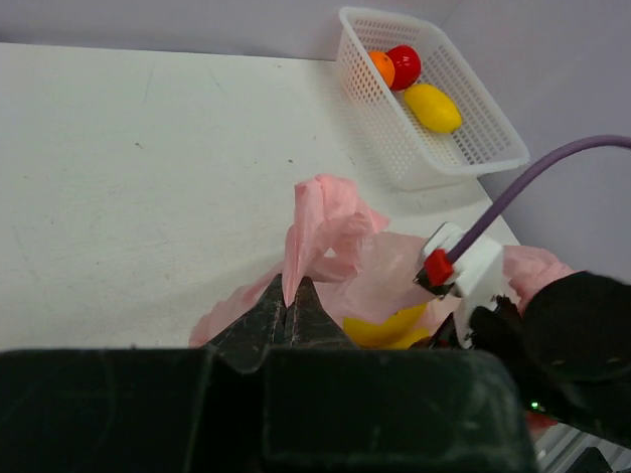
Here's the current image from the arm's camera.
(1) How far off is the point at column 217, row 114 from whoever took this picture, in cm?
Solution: roughly 56.4 cm
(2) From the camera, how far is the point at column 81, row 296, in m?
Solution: roughly 0.377 m
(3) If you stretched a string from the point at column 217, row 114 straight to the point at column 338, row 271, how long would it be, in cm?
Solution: roughly 47.5 cm
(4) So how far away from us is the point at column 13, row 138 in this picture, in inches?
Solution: roughly 16.6 in
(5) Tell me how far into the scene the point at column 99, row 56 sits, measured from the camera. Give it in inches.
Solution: roughly 20.7 in
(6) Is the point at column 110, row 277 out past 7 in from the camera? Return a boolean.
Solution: true
